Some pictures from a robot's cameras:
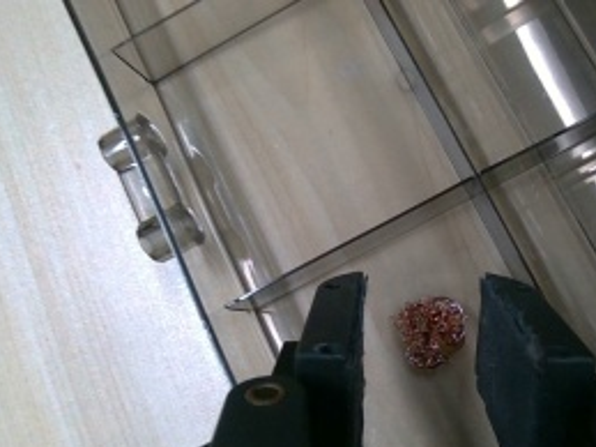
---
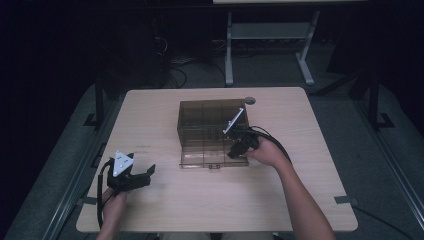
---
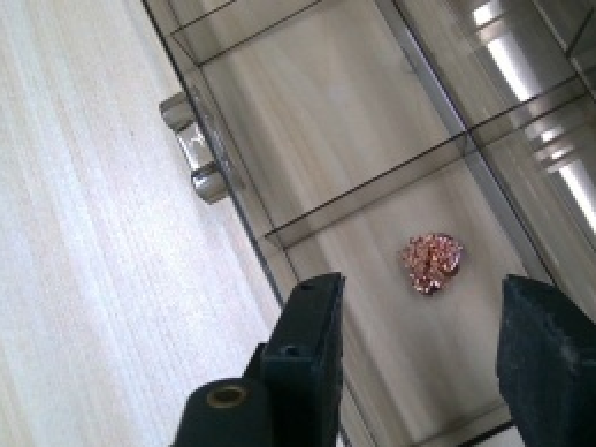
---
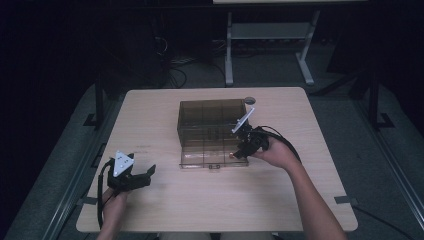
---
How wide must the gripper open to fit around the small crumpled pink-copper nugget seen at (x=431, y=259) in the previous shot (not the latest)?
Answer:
0.016 metres.
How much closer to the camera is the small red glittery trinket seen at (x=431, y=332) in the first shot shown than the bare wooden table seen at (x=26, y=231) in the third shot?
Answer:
0.043 metres.
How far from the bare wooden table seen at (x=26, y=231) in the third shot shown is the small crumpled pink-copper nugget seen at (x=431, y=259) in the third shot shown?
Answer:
0.135 metres.
